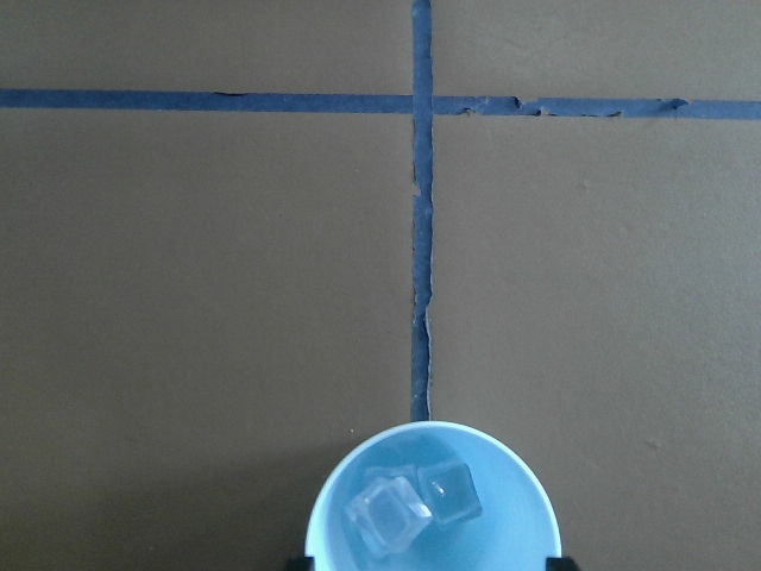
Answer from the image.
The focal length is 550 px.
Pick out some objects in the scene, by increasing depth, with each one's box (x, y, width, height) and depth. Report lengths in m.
clear plastic cube: [417, 460, 66, 68]; 0.235 m
clear plastic cube: [346, 476, 87, 82]; 0.235 m

